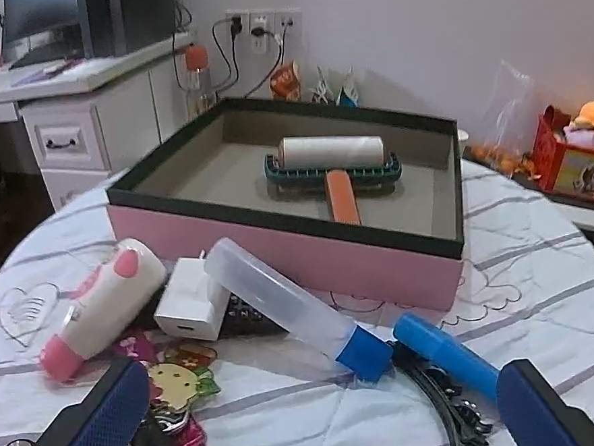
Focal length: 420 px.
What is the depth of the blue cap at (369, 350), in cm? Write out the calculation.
Real size ~ 2.5 cm
Opposite edges: (355, 373), (378, 337)
Apparent size = sqrt((378 - 355)**2 + (373 - 337)**2) = 43 px
Depth = focal length * real size / apparent size = 420 * 2.5 / 43 = 24.4 cm
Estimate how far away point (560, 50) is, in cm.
95.1
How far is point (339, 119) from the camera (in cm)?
45.6
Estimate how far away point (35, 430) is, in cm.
19.0
